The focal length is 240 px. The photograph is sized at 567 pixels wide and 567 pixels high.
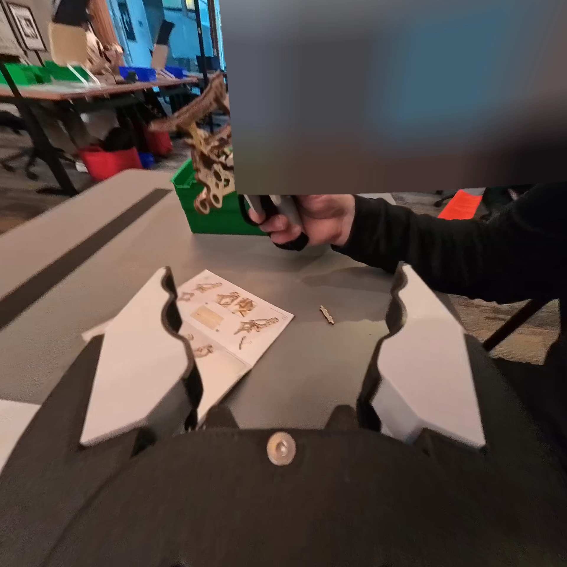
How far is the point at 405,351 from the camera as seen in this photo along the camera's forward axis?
75mm

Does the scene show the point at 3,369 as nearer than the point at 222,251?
Yes

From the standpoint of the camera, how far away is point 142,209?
518 millimetres

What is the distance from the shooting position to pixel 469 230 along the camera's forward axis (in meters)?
0.350

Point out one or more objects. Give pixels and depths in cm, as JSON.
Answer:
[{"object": "grey bench", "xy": [306, 362], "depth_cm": 27.0}, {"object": "instruction sheet", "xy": [233, 313], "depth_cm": 31.4}]

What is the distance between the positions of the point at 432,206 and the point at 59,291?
2703 millimetres

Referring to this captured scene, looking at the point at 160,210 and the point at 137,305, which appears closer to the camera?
the point at 137,305

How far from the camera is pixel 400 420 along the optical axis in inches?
2.43

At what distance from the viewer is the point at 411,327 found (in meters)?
0.084

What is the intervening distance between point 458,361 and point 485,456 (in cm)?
2.7

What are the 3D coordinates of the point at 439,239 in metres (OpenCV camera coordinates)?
(0.227, -0.064, 0.346)

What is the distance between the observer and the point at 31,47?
2278mm

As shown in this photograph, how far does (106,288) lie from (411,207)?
8.264ft

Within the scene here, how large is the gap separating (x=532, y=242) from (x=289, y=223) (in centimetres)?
31.7

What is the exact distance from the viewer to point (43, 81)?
71.50 inches

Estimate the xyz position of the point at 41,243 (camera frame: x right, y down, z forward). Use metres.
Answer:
(-0.415, -0.069, 0.408)

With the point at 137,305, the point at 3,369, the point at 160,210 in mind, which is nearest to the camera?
the point at 137,305

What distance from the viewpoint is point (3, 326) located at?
0.930 feet
